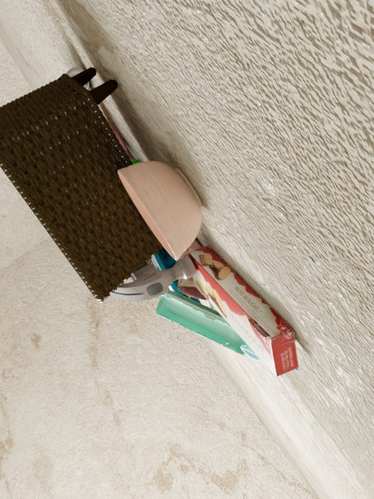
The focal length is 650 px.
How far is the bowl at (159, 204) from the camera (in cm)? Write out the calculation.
Endpoints: (121, 168), (180, 257)
True size: about 15.3 cm
Size in the image = sqrt((180 - 121)^2 + (257 - 168)^2) = 107 px
Distance = focal length * true size / size in the image = 650 * 15.3 / 107 = 92.9 cm
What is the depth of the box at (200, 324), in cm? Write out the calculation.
Endpoints: (155, 308), (257, 357)
True size: about 20.2 cm
Size in the image = sqrt((257 - 155)^2 + (357 - 308)^2) = 113 px
Distance = focal length * true size / size in the image = 650 * 20.2 / 113 = 116.2 cm
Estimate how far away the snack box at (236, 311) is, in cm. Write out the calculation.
Endpoints: (189, 252), (298, 367)
True size: about 24.3 cm
Size in the image = sqrt((298 - 189)^2 + (367 - 252)^2) = 158 px
Distance = focal length * true size / size in the image = 650 * 24.3 / 158 = 100.0 cm
